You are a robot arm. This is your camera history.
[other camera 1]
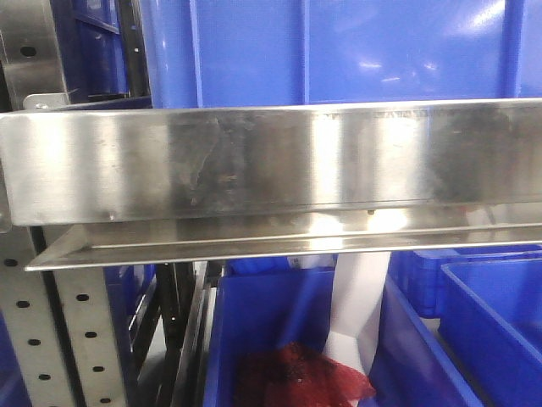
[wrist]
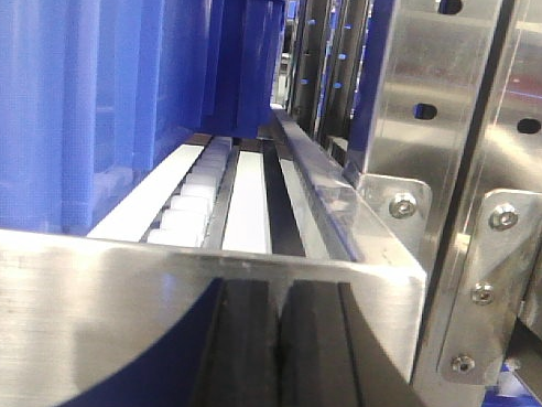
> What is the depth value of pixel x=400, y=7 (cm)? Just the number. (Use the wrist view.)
24.2
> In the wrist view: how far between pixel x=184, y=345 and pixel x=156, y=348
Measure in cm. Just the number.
0.4
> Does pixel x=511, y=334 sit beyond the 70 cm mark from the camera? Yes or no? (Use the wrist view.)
no
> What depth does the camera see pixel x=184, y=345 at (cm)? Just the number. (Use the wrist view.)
8.6
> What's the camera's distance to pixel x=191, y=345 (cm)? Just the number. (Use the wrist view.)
8.5
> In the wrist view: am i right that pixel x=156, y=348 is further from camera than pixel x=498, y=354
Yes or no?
no
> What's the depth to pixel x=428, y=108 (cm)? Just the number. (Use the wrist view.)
26.3
